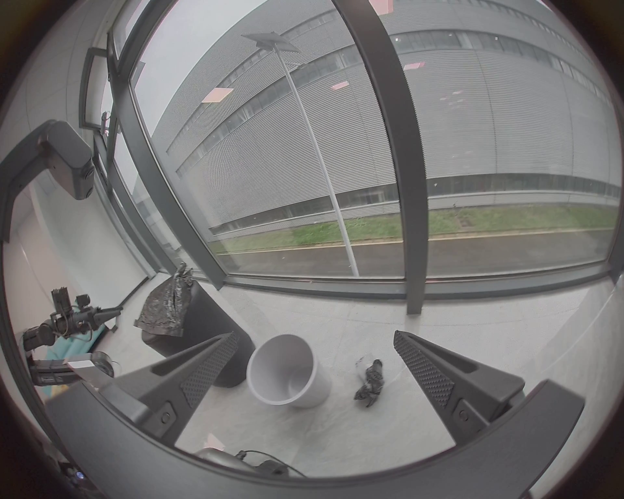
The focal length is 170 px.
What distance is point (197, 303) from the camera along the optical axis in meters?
0.523

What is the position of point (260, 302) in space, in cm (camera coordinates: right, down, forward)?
(-34.0, 33.9, 105.9)

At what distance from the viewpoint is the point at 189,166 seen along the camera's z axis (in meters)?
0.808

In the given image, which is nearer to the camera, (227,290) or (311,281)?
(311,281)

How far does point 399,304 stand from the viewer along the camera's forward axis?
0.701 meters

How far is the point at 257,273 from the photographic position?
1.210 meters

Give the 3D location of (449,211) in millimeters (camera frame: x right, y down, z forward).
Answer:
(481, -136, 481)

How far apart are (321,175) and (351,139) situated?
0.553 feet

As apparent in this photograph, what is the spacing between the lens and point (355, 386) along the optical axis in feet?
1.620

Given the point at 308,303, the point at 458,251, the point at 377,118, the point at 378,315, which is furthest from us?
the point at 308,303

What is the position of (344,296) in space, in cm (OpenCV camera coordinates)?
(16.7, 23.7, 84.7)

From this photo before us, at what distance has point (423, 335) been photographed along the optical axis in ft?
1.786

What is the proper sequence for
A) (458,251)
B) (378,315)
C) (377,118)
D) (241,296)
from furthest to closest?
(241,296), (378,315), (458,251), (377,118)

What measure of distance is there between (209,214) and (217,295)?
71.0 centimetres

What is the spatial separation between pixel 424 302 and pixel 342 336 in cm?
39.9

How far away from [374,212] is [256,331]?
84.7cm

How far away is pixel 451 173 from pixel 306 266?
0.795 metres

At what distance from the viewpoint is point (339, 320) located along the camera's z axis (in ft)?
2.489

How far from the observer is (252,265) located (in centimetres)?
117.2

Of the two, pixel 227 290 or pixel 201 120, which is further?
pixel 227 290

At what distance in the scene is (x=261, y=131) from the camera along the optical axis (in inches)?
22.23

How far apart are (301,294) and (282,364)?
0.457 metres

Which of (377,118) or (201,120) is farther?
(201,120)
